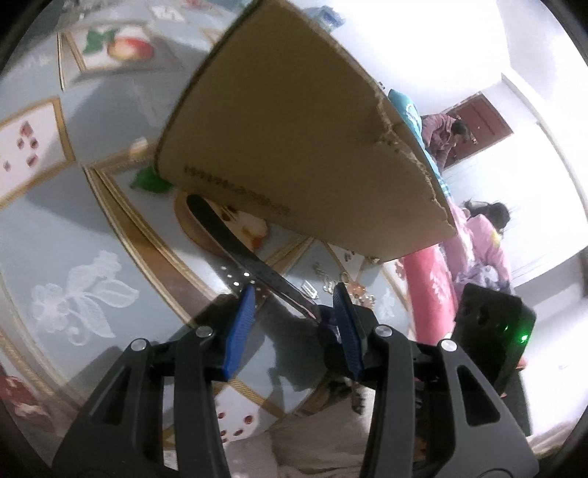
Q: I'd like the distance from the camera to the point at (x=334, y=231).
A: 19 centimetres.
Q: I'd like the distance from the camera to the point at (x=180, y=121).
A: 8 centimetres.
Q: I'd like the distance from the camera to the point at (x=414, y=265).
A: 41 centimetres.
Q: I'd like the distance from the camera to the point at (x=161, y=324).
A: 9 centimetres.
